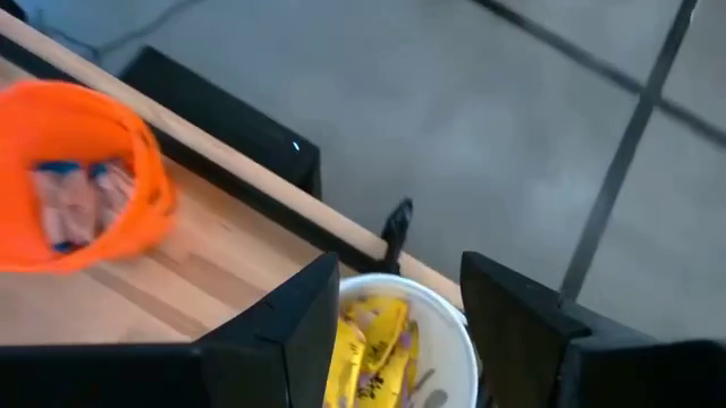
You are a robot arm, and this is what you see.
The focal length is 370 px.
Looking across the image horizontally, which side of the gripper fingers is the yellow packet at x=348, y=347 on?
left
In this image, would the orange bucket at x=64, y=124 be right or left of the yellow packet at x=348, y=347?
left
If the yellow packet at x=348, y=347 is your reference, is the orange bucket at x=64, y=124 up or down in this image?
up
